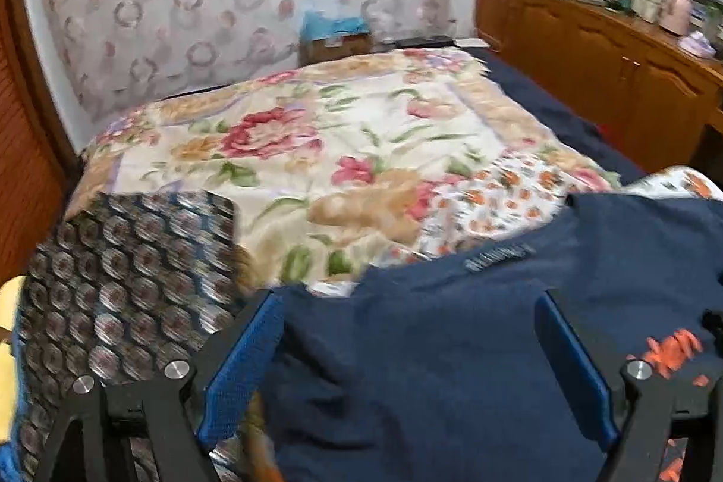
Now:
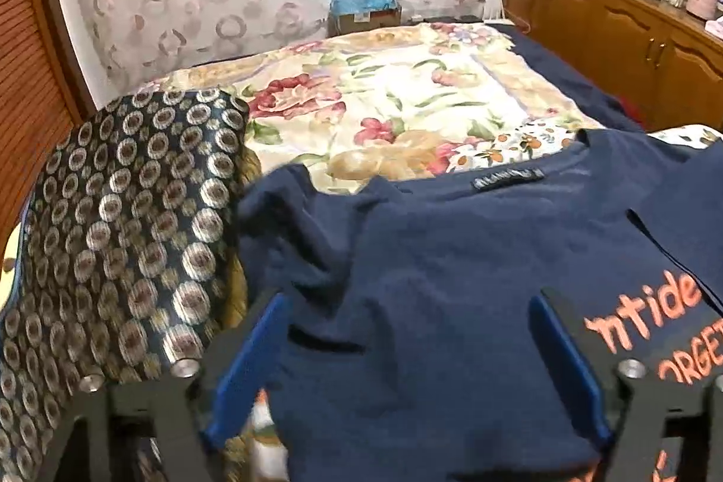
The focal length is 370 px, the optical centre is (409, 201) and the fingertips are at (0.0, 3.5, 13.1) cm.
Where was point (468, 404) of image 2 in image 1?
out of view
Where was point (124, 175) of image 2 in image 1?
[116, 291]
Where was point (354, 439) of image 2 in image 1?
out of view
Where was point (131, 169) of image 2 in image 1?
[122, 284]
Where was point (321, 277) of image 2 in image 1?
[331, 390]
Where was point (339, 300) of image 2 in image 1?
[349, 405]
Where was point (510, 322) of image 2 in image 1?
[511, 409]
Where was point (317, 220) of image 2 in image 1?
[322, 336]
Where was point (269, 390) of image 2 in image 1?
out of view
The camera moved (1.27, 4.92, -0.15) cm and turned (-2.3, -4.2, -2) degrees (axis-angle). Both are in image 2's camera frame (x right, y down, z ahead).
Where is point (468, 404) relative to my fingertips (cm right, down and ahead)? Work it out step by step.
Match in image 1: out of view, so can't triangulate
Estimated depth ≈ 15.1 cm
Right of the camera ≈ 2.7 cm
Down from the camera ≈ 9.4 cm
From the fingertips = (right, down, depth) − fingertips = (2.7, 9.4, 15.1) − (0.0, 3.5, 13.1) = (2.7, 5.9, 2.0) cm
Between the fingers? no
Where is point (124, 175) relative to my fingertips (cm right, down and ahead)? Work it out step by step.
Match in image 1: (116, 291)
Lens distortion: too large to triangulate
Estimated depth ≈ 15.2 cm
Right of the camera ≈ -15.0 cm
Down from the camera ≈ -1.4 cm
From the fingertips = (right, down, depth) − fingertips = (-15.0, -1.4, 15.2) − (0.0, 3.5, 13.1) = (-15.0, -4.9, 2.1) cm
Between the fingers? no
